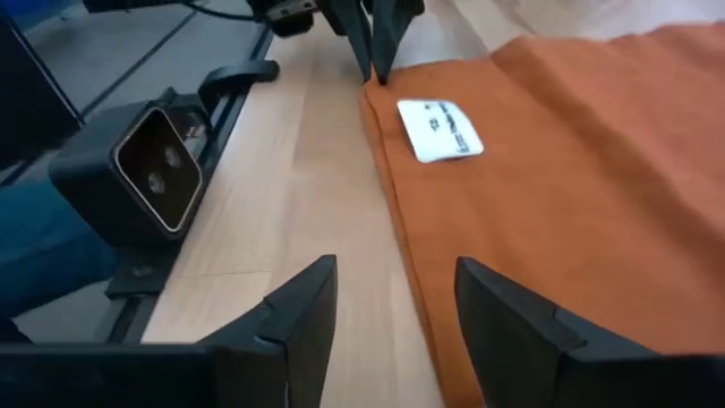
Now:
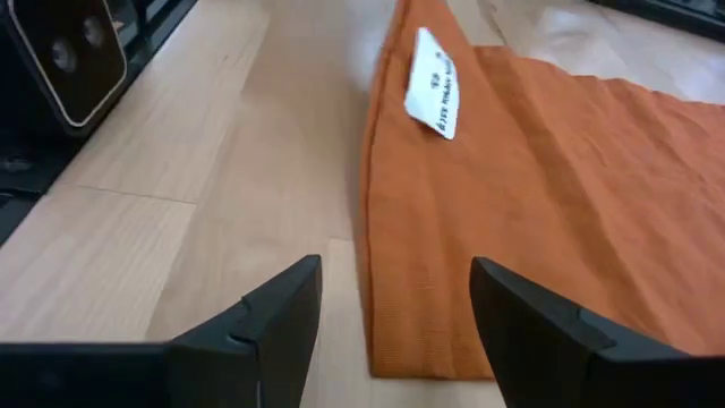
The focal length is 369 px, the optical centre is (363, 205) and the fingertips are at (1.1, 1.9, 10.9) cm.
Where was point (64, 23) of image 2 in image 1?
[152, 158]
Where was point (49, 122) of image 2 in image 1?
[155, 234]
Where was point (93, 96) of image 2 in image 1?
[182, 205]
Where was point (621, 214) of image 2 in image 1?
[692, 173]
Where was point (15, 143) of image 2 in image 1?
[137, 255]
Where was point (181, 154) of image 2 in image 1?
[253, 232]
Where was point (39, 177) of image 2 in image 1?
[157, 277]
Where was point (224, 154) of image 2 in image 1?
[287, 223]
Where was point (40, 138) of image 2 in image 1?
[152, 247]
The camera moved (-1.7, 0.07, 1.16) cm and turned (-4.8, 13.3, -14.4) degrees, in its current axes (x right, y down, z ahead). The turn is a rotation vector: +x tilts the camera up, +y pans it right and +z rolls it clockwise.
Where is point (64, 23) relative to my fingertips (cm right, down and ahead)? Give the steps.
In image 1: (152, 158)
Lens distortion: small
Without the rotation = (152, 158) rotated by (4.8, -13.3, 14.4) degrees = (40, 40)
Shift in x = 40 - 64 = -24 px
Pixels from centre = 40 - 363 = -323 px
Depth = (focal length · move right - pixels from centre · move ahead) / shift = (369 · (-1.7) - (-323) · 1.16) / (-24) = (-627.3 - (-374.68)) / (-24) = -252.62 / (-24) = 10.5 cm
Right of the camera ≈ -8.6 cm
Down from the camera ≈ -5.3 cm
From the fingertips = (right, down, depth) - fingertips = (-8.6, -5.3, 10.5) - (1.1, 1.9, 10.9) = (-9.7, -7.2, -0.4) cm
If I closed now, would that point be between the fingertips? no
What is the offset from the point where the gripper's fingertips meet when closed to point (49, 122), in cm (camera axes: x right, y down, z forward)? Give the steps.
In image 1: (155, 234)
Lens distortion: small, but the parallax is too slight for a reliable depth
Depth ≈ 11.2 cm
Right of the camera ≈ -9.7 cm
Down from the camera ≈ -2.6 cm
From the fingertips = (right, down, depth) - fingertips = (-9.7, -2.6, 11.2) - (1.1, 1.9, 10.9) = (-10.8, -4.5, 0.3) cm
If I closed now, would that point be between the fingertips? no
